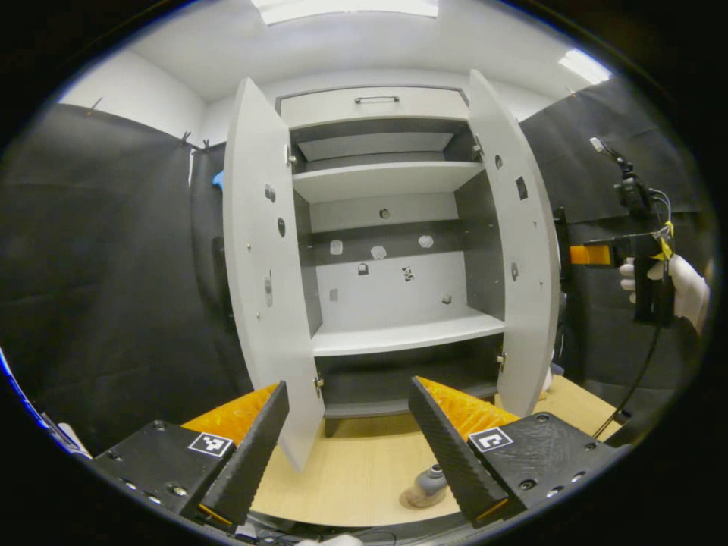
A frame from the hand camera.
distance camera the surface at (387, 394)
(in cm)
56.5 centimeters
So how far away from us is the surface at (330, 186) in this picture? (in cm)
59.2 centimeters
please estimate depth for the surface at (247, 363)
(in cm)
24.1 centimeters
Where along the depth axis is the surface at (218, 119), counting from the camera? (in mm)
1193 millimeters
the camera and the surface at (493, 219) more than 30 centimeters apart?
yes
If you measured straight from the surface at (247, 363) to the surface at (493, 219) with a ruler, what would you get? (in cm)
58.2 centimeters
